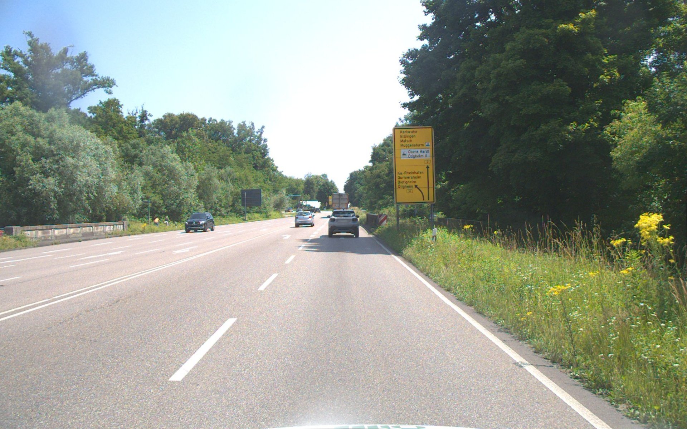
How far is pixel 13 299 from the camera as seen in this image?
11.0 m

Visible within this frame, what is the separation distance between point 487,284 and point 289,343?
15.8 feet

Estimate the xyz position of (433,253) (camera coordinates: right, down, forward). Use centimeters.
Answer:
(220, 105, 1510)

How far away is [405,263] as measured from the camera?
17294 millimetres

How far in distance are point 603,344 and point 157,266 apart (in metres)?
14.0

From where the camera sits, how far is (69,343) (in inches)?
268

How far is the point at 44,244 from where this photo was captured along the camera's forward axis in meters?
39.1

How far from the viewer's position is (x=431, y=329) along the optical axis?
7778 mm

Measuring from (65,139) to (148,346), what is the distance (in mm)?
56056

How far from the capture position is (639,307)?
6.85 metres

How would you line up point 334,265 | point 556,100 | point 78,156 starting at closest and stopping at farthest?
point 334,265
point 556,100
point 78,156

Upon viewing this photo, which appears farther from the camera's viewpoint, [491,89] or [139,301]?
[491,89]

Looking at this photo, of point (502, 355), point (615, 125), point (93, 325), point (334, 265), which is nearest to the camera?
point (502, 355)

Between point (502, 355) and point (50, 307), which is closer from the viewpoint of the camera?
point (502, 355)

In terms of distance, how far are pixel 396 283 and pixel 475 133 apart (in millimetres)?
16239

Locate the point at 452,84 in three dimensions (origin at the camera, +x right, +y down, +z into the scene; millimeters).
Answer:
(4867, -5684, 27175)

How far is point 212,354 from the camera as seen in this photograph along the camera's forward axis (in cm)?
619

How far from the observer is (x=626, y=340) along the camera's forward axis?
5.63 m

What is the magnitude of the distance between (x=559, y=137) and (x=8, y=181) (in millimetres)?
51893

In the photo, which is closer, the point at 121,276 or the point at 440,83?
the point at 121,276

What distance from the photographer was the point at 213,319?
829cm

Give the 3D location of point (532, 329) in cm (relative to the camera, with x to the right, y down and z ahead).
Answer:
(235, 144, 739)

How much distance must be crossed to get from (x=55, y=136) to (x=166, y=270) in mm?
48079
